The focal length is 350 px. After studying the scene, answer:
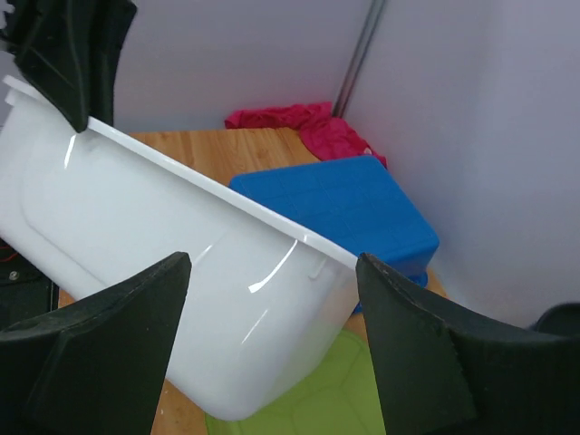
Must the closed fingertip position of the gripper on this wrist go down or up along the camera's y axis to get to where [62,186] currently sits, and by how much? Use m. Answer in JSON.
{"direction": "up", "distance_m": 0.045}

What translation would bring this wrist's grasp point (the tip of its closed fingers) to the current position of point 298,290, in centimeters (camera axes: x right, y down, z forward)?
(1.3, 2.8, 7.3)

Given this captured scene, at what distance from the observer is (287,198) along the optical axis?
63.7cm

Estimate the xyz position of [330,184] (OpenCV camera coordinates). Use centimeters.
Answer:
(8.3, -6.0, 68.6)

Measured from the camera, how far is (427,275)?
729mm

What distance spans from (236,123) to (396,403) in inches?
35.41

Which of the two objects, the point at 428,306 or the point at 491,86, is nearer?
the point at 428,306

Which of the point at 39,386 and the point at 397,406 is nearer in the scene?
the point at 39,386

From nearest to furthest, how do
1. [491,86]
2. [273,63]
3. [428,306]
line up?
1. [428,306]
2. [491,86]
3. [273,63]

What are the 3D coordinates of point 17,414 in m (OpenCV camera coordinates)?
(-0.046, 0.034, 0.060)

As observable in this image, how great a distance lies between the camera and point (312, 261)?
0.22 meters

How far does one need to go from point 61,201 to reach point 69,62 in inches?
4.60

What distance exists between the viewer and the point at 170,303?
127mm

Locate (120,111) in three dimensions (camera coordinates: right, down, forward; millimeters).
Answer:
(-396, -247, 833)

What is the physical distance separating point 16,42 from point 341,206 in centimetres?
50.2

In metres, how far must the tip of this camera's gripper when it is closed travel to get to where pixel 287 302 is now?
0.08

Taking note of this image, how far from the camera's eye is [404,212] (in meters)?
0.68

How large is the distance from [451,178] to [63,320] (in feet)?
2.44

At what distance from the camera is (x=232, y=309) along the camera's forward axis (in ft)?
0.77

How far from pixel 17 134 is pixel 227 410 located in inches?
12.71

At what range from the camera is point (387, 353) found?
0.353 ft

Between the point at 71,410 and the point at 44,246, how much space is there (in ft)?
0.97

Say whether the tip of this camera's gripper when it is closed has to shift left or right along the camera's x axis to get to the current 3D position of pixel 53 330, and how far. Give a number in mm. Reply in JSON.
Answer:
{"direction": "left", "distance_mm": 40}

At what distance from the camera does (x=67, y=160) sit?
30.8cm

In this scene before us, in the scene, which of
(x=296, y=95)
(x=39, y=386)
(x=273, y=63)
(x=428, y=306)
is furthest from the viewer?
(x=296, y=95)

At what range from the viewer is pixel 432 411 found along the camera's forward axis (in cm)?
7.6
